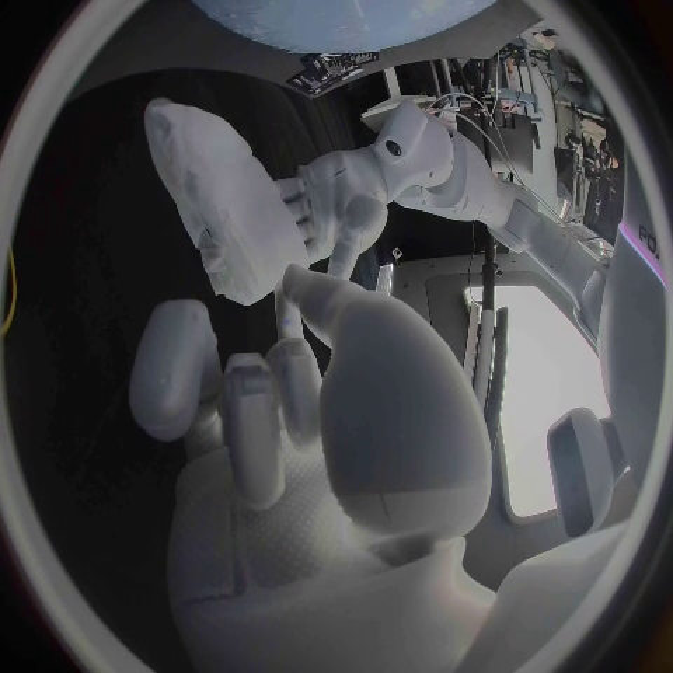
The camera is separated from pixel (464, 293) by 1.98 meters.
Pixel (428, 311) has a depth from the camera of 1.99 meters.
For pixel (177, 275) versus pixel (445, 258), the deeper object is pixel (445, 258).
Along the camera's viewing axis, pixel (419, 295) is 2.19 meters out.
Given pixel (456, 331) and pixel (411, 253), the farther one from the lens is pixel (411, 253).
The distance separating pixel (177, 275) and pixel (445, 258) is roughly 3.16 meters.
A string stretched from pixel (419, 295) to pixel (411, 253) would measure 0.79 meters.
